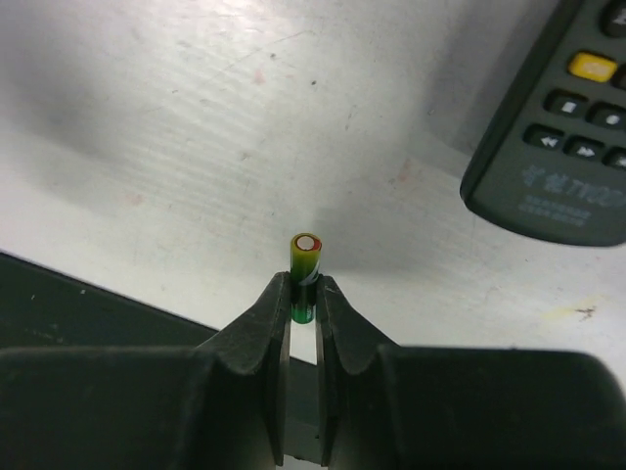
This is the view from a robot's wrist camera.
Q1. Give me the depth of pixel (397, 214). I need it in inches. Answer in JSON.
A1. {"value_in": 5.4}

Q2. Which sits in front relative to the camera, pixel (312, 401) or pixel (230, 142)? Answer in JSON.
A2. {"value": "pixel (230, 142)"}

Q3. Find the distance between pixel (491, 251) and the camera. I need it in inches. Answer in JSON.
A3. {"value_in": 5.6}

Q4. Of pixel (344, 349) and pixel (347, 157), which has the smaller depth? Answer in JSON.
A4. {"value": "pixel (344, 349)"}

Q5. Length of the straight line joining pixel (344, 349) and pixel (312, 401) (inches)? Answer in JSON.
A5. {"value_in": 7.2}

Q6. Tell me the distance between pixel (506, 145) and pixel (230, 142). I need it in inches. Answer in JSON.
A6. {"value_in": 3.2}

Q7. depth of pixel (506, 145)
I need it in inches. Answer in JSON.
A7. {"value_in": 3.5}

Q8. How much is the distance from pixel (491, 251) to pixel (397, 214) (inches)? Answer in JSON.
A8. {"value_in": 1.5}

